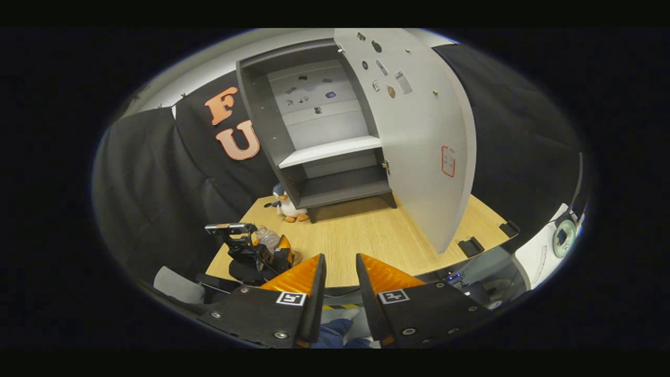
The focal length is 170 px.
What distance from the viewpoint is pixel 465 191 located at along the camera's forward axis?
0.542ft

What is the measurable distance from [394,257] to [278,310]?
468 mm

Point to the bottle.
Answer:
[268, 237]

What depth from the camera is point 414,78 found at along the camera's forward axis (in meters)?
0.165

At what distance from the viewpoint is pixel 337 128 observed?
857mm

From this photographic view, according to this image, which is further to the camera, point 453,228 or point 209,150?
point 209,150

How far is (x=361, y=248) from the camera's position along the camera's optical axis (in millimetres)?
526

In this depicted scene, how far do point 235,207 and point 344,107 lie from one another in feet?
3.517

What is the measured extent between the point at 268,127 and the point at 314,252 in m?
0.564

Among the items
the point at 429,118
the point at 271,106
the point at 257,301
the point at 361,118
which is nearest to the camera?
the point at 257,301

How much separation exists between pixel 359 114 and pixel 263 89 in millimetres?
526

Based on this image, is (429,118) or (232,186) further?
(232,186)

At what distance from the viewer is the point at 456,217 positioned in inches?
7.70

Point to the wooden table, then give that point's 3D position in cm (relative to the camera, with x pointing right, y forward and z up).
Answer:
[366, 235], at (11.0, 57.5, -17.6)

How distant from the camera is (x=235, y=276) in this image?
0.275 m

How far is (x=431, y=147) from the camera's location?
22.4 centimetres

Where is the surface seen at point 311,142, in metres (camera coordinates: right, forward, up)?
(-0.138, 0.881, 0.318)

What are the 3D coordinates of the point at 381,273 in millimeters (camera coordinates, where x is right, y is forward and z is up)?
(35, 109, -69)

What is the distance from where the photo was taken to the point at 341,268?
46.6cm
